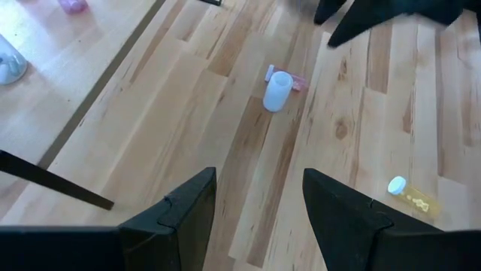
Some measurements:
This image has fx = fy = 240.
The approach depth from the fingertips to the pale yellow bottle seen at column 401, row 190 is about 199 millimetres.
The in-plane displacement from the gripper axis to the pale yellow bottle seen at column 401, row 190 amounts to 215 millimetres to the right and 132 millimetres down.
